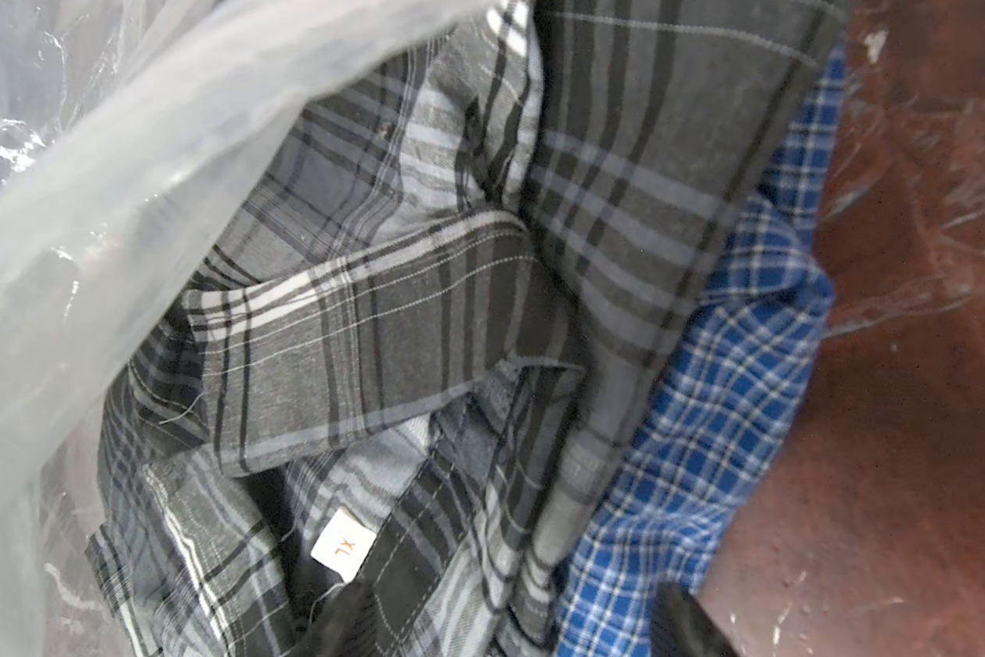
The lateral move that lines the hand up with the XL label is 5.6 centimeters to the left.
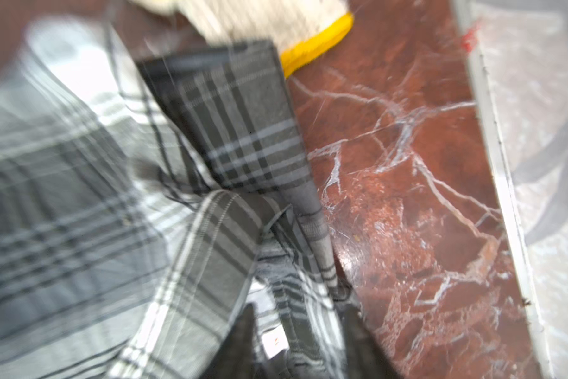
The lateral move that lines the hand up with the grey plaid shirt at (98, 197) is 11.7 centimeters to the left.
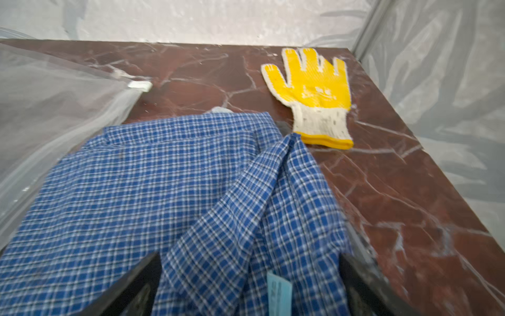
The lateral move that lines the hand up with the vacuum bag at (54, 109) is 26.4 centimeters to the left.
